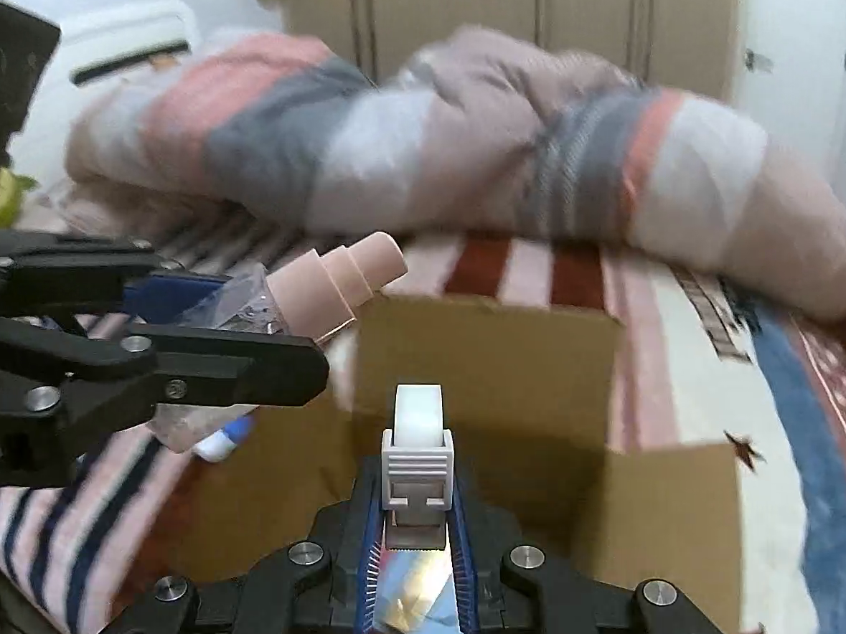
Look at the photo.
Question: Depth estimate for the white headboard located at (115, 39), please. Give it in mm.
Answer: about 888 mm

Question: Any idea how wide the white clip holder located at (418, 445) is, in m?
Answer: about 0.017 m

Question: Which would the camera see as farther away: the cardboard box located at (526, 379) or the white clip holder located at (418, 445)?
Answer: the cardboard box

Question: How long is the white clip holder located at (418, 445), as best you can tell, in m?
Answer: about 0.044 m

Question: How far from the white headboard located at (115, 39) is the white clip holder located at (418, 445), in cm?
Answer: about 159.3 cm

